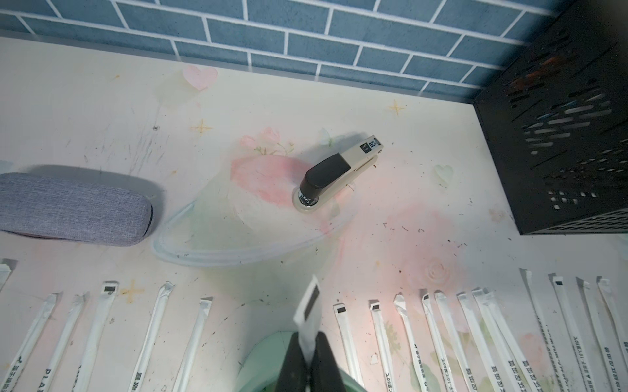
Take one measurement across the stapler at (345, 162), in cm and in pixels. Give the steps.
Real size ≈ 14.8 cm
Endpoints: (294, 204), (376, 138)
Apparent size = √((376 − 294)² + (204 − 138)²) = 105 px
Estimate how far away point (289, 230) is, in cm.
29.0
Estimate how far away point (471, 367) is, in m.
0.27
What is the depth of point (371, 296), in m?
0.28
